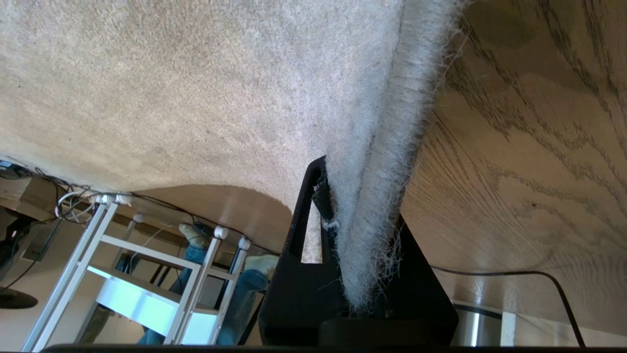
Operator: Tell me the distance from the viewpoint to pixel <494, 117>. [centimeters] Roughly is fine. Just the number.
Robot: 24
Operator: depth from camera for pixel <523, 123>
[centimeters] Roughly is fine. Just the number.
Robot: 24
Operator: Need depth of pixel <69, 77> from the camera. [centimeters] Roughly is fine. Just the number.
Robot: 38
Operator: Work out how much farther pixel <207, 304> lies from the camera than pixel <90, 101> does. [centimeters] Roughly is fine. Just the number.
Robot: 84
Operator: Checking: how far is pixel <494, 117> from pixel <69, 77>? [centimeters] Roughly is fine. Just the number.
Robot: 45
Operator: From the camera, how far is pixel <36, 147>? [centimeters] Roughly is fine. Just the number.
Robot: 86
